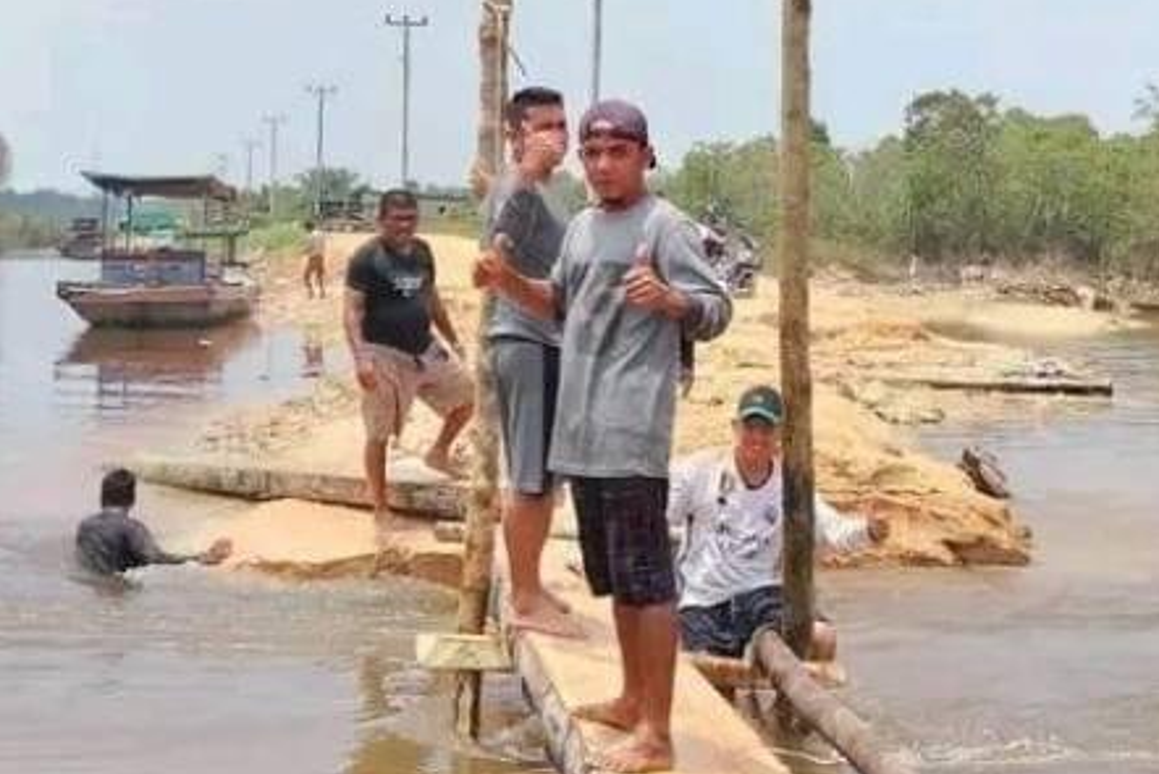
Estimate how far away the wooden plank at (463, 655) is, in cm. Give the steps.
Endpoints: (414, 651), (510, 654)
True size: about 31.3 cm
Size in the image = sqrt((510 - 414)^2 + (654 - 651)^2) = 96 px
Focal length: about 1990 px
Depth = focal length * true size / size in the image = 1990 * 31.3 / 96 = 648.8 cm
